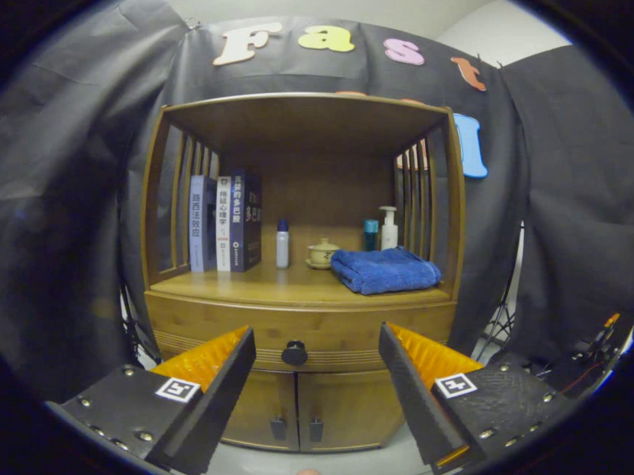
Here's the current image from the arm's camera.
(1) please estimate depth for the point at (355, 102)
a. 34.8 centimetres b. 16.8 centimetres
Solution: a.
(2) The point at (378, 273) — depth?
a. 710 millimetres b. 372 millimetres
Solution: b.
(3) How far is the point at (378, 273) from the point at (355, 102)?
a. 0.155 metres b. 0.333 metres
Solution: b.
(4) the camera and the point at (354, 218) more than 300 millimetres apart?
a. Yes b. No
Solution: a.
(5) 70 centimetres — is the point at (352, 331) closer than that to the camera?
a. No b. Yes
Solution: b.
